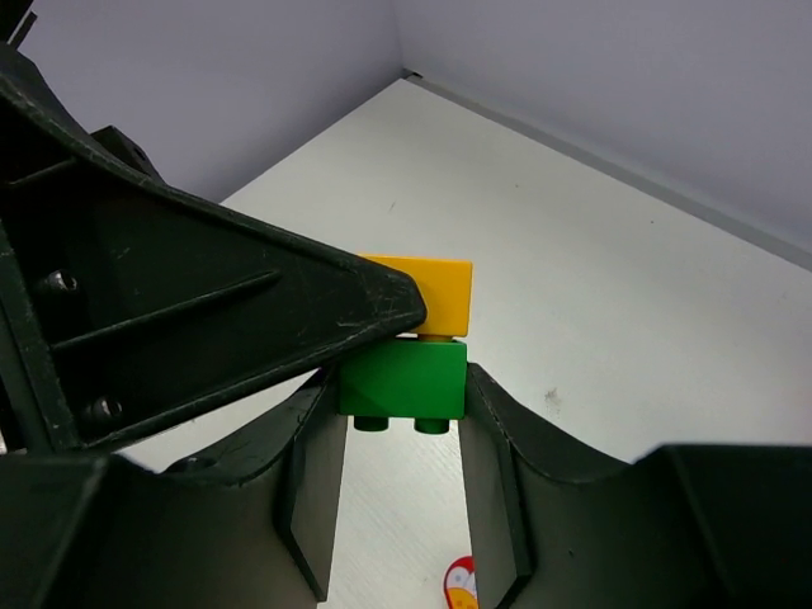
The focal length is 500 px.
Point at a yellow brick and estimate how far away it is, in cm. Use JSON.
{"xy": [444, 279], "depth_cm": 12.6}
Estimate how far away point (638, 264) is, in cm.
49.0
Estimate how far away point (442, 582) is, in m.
0.363
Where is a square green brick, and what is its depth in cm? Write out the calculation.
Location: (404, 377)
Edges: (340, 376), (464, 381)
Span in pixels = √((464 - 340)² + (381 - 376)²) = 124 px
Physical span ≈ 3.2 cm
Depth = focal length · physical span / span in pixels = 500 · 3.2 / 124 = 12.9 cm
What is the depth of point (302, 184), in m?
0.650
